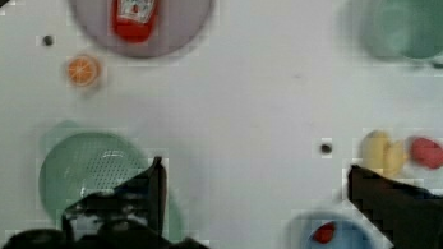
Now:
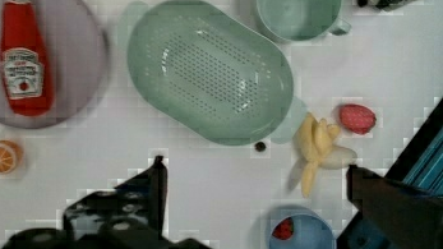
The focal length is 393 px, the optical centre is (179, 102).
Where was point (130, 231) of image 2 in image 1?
on the gripper
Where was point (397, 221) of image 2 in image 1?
on the gripper
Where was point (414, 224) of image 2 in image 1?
on the gripper
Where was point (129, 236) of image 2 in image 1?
on the gripper
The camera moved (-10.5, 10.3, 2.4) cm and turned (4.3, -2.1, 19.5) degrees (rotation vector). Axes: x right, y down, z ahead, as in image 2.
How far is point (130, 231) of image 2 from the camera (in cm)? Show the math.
In image 1: it moves with the camera, so can't triangulate
Depth by eye ≈ 10.0 cm
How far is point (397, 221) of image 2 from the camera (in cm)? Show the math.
In image 1: it moves with the camera, so can't triangulate
Depth by eye ≈ 13.5 cm
